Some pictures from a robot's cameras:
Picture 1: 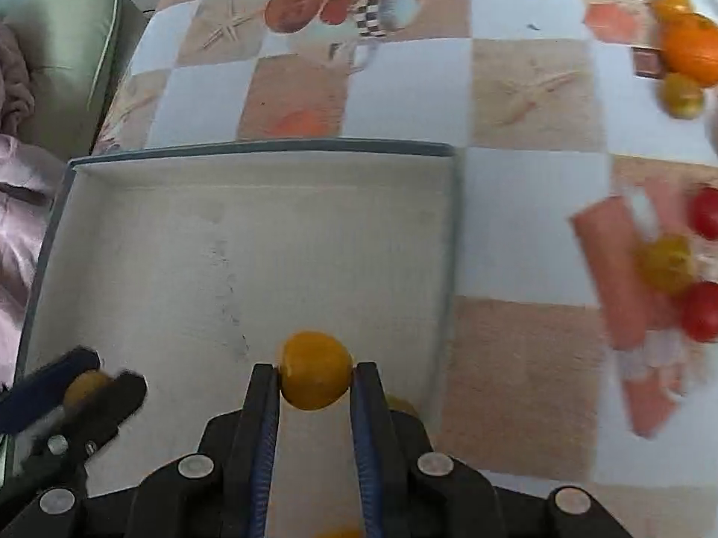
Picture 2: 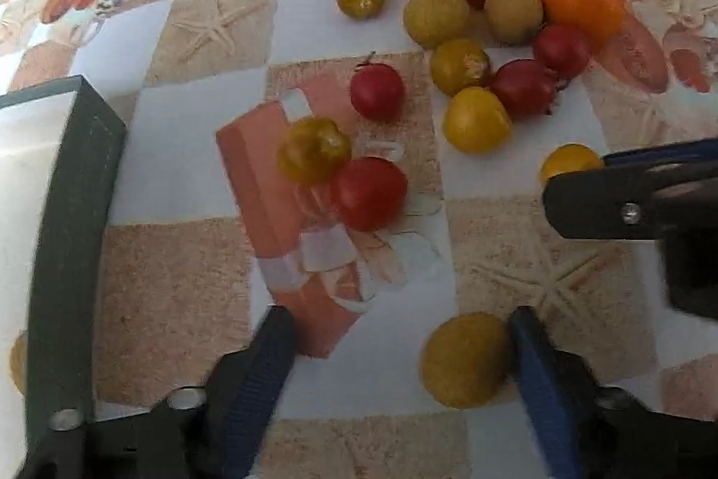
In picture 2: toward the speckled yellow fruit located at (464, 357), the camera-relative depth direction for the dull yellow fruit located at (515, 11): closer
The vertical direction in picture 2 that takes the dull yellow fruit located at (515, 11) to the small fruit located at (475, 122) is down.
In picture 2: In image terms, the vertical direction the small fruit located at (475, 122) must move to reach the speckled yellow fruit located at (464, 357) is down.
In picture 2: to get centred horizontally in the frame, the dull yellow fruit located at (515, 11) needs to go left.
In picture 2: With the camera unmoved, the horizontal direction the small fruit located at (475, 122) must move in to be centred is left.
